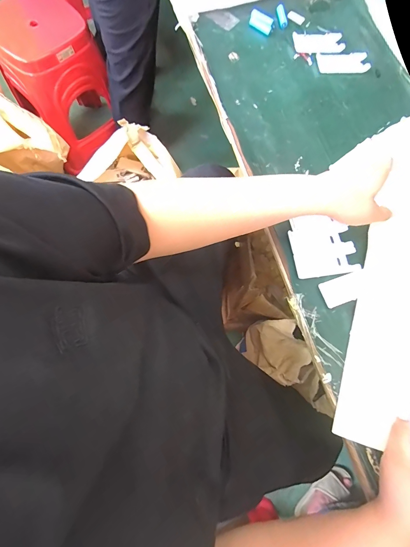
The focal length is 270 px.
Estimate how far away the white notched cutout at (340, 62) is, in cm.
55.0
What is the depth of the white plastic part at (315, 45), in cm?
55.7
